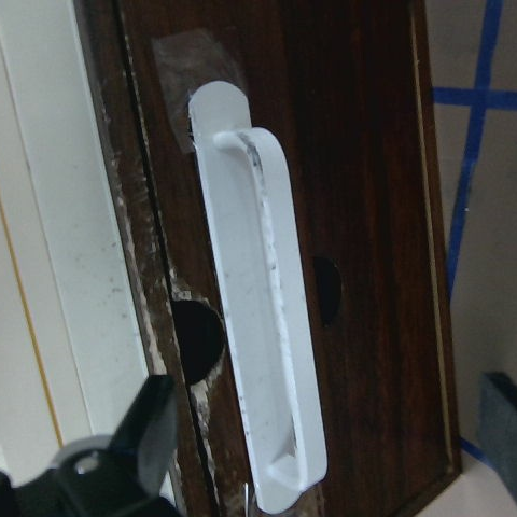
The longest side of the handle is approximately 185mm.
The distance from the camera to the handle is 215mm.
